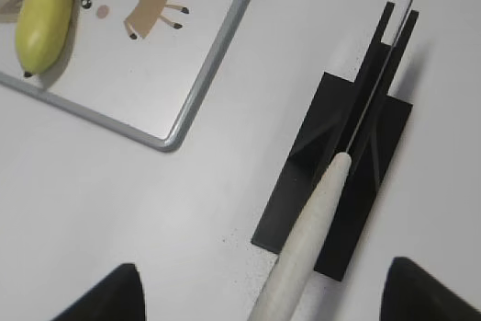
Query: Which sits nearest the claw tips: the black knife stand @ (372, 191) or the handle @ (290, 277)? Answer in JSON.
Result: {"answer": "handle"}
